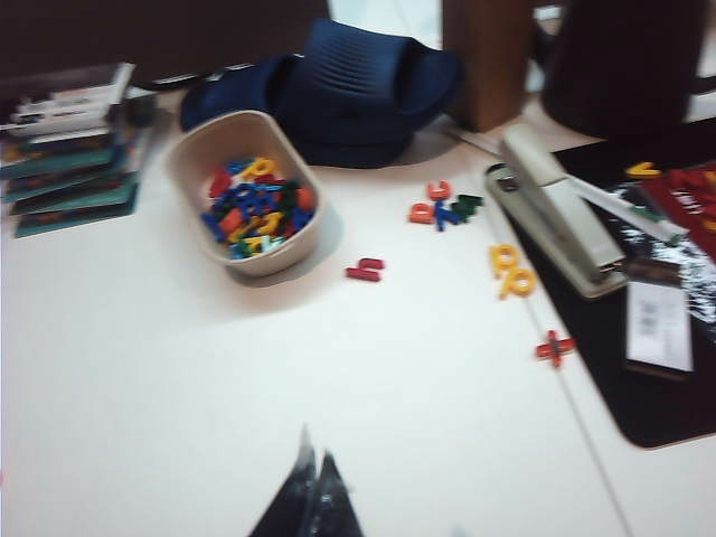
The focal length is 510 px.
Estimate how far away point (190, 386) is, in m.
0.392
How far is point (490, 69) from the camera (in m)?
0.490
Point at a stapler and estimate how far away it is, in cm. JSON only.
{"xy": [530, 185], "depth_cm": 42.2}
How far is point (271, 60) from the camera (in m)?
0.545
